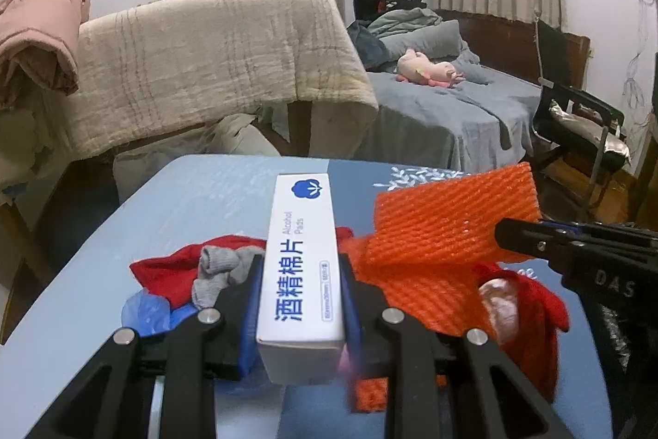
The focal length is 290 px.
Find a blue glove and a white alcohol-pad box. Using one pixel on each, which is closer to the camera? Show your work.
Blue glove: at (145, 310), depth ≈ 16.5 cm
White alcohol-pad box: at (299, 215), depth ≈ 13.7 cm
Compare the depths: 13.7 < 16.5
Closer: white alcohol-pad box
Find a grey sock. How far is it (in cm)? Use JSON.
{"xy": [216, 266], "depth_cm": 19.0}
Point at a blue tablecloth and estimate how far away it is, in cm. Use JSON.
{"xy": [189, 205], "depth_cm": 34.4}
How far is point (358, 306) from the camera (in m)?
0.085
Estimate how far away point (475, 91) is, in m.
1.074
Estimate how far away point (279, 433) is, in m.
0.130
